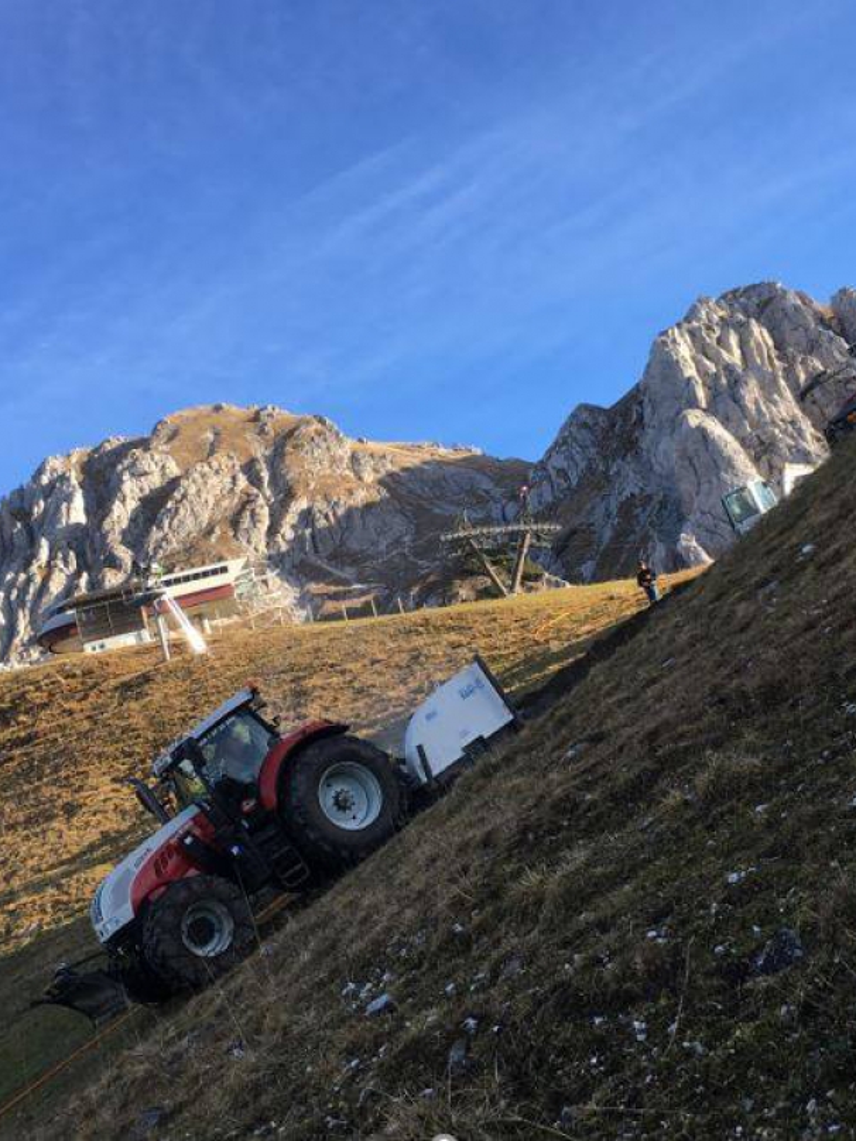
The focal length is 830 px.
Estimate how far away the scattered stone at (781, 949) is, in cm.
365.6
